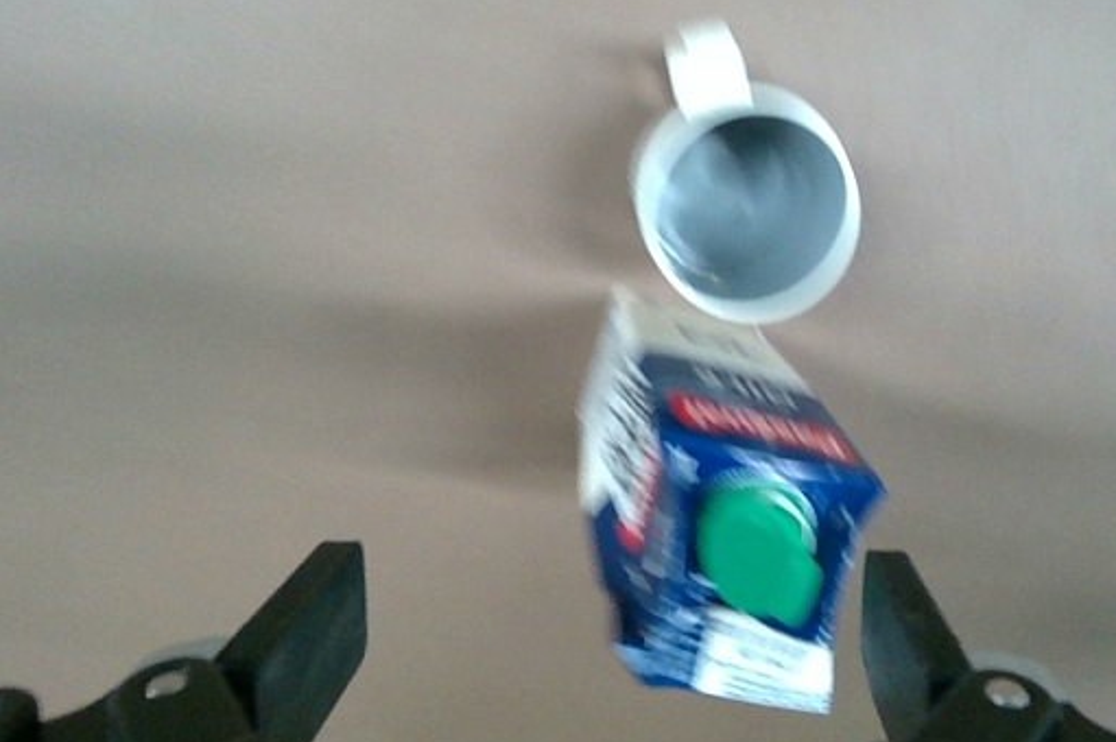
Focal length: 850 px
In distance from the camera, the mug compared with the green cap located at <756, 540> is farther.
The way the mug must go, vertically in the frame, to land at the green cap located at <756, 540> is down.
